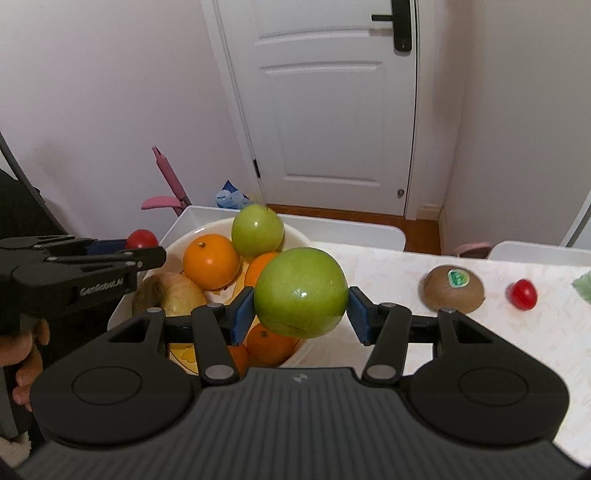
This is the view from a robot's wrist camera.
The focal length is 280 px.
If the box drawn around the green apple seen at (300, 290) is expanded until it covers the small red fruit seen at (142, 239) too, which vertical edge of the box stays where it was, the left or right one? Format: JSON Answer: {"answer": "right"}
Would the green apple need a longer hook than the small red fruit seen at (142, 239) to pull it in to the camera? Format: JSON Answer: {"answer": "no"}
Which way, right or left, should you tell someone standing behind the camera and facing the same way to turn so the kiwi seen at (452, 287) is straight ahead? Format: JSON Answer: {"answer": "right"}
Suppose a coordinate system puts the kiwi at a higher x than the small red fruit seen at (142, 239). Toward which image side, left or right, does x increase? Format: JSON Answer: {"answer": "right"}
